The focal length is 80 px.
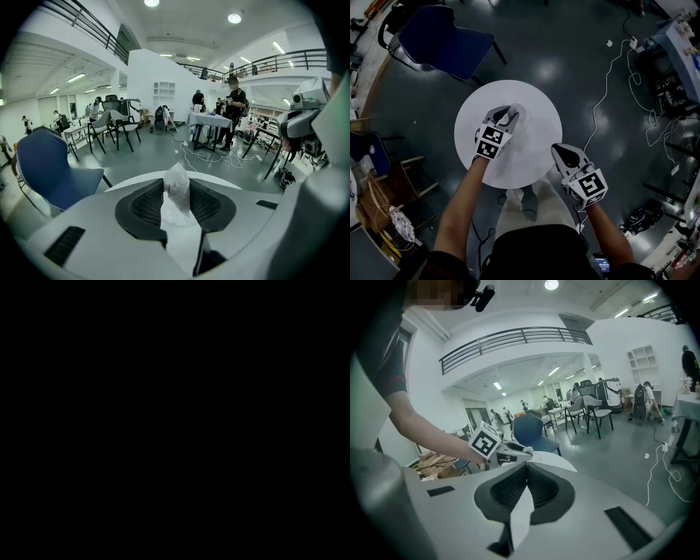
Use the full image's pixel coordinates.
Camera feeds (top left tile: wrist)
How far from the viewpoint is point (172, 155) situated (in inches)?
66.43

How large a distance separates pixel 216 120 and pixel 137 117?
2.885 meters

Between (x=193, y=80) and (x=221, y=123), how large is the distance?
352.4cm

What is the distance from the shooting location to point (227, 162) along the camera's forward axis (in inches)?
58.74

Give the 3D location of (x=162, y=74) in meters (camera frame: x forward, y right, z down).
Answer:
(3.405, -0.650, -3.092)

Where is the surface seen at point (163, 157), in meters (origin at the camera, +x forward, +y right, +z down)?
(1.610, -0.234, 0.385)

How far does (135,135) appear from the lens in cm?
247.8

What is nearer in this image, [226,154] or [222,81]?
[226,154]

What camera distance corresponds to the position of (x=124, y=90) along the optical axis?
5.540 m

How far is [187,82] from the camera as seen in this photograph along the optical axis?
3708 mm

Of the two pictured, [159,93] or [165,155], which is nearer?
[165,155]

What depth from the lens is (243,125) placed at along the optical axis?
4.034m

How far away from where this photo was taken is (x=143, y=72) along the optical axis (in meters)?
3.279

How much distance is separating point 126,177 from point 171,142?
1.429 m

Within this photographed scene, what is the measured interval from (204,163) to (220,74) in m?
7.162

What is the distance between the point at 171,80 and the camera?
140.30 inches

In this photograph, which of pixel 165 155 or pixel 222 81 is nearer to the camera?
pixel 165 155
